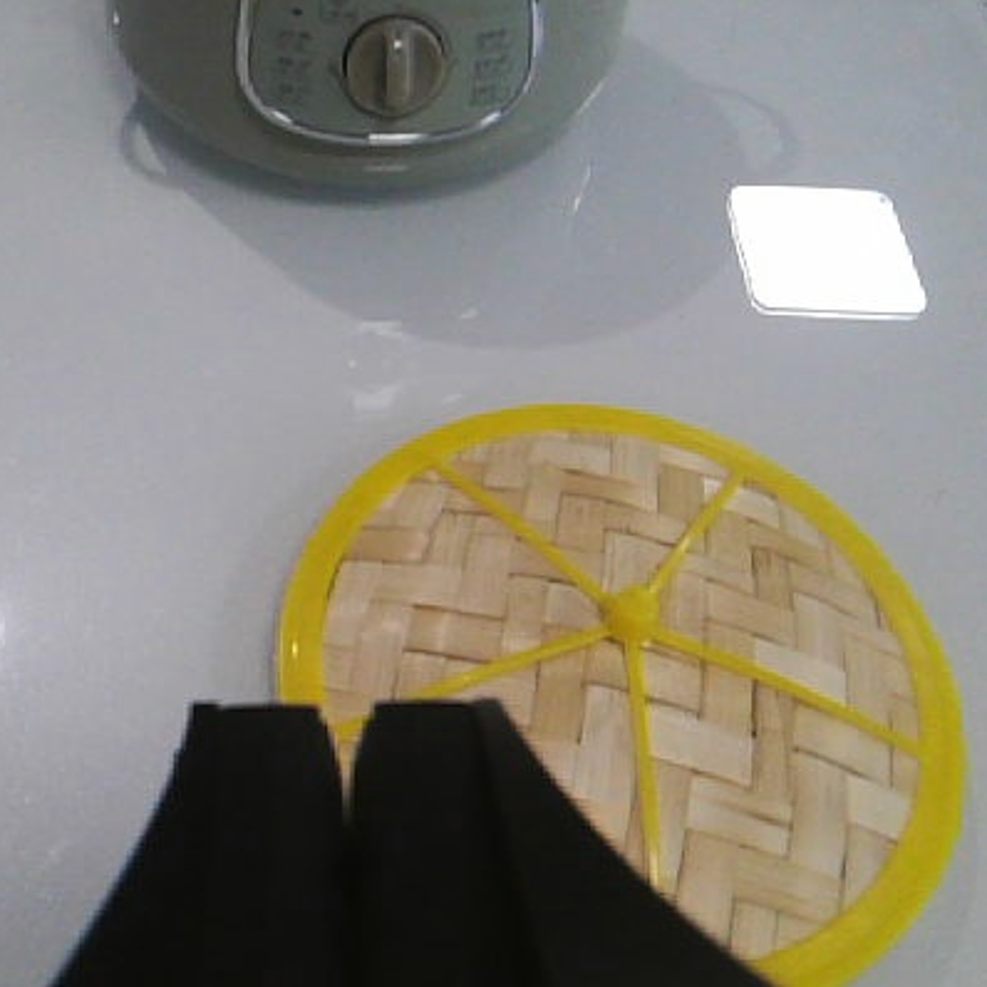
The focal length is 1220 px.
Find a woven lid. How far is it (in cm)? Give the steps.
Location: (703, 648)
Edge pixels: (341, 503), (958, 817)
Span in the image = √((958 - 341)² + (817 - 503)²) = 692 px
Physical span ≈ 21.7 cm
Depth = focal length × physical span / span in the image = 1220 × 21.7 / 692 = 38.3 cm
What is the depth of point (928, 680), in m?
0.400
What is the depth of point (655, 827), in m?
0.353
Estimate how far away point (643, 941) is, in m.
0.080
